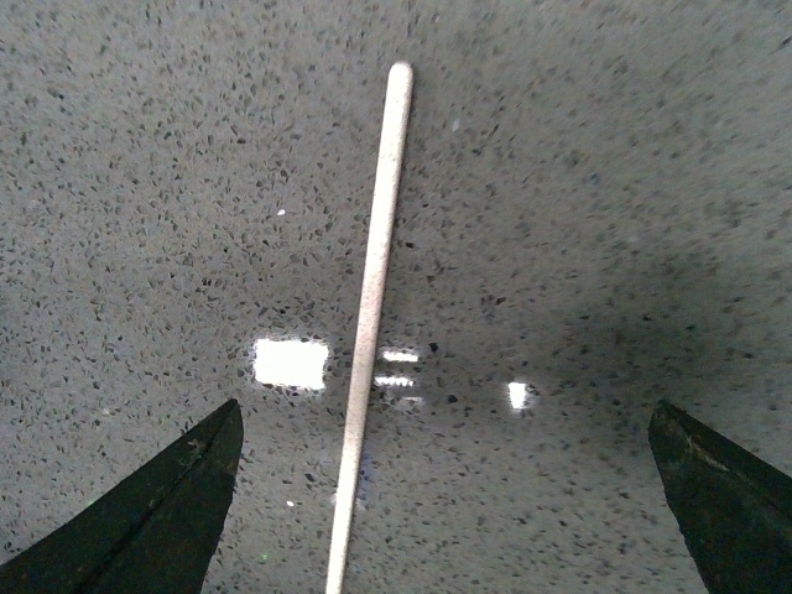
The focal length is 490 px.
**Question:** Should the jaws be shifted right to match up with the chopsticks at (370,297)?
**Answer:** no

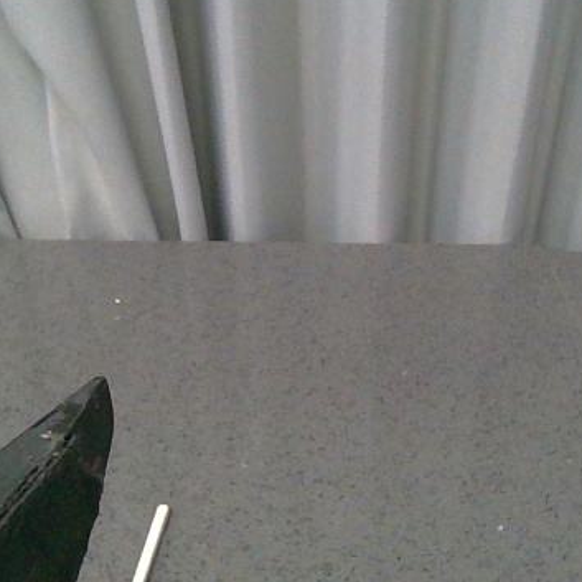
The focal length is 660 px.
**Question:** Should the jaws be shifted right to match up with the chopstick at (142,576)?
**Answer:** no

